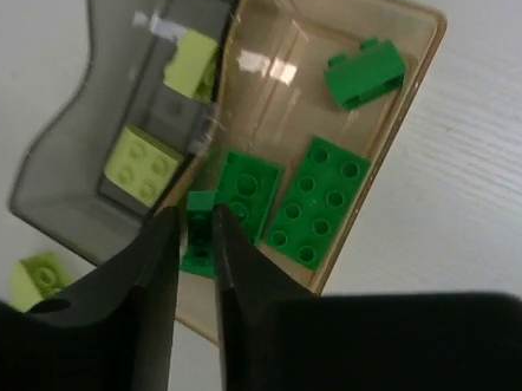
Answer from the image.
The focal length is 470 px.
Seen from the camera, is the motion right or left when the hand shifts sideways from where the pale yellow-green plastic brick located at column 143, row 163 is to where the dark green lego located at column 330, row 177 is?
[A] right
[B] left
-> [A] right
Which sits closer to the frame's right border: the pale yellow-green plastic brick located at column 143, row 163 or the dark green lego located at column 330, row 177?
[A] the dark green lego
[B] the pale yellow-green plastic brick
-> [A] the dark green lego
